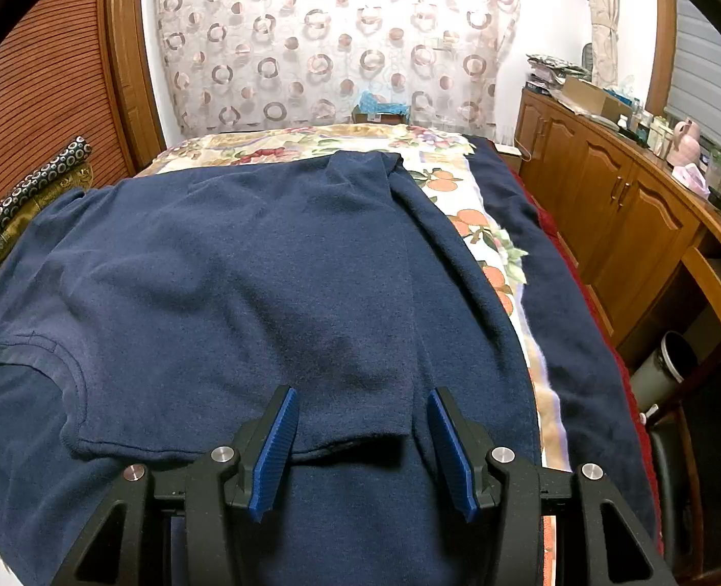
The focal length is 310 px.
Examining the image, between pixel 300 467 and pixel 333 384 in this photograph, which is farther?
pixel 333 384

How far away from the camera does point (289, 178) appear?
0.267 m

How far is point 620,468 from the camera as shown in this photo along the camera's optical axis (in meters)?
0.277

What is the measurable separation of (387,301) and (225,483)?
0.377 feet

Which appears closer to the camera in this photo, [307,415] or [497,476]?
[497,476]

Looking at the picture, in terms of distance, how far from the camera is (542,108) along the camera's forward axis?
4.317 ft

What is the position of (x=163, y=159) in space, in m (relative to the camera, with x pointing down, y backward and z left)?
(-0.599, -1.152, 0.849)

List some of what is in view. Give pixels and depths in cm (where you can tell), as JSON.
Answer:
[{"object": "dark blanket", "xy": [569, 293], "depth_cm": 53.6}, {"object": "bin", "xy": [666, 370]}, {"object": "wooden cabinet", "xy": [620, 212], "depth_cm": 86.1}]

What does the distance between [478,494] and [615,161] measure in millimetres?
1311

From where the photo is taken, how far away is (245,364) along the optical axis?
144mm

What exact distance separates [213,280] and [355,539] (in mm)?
154

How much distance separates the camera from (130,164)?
1075 millimetres

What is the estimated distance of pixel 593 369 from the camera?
0.406 meters

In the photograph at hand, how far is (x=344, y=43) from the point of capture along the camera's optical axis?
4.744 ft

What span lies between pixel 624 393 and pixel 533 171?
1522mm

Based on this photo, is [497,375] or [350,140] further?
[350,140]

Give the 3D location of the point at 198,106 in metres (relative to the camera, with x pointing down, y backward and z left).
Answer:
(-1.235, -1.693, 1.040)

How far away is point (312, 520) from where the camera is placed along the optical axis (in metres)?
0.094
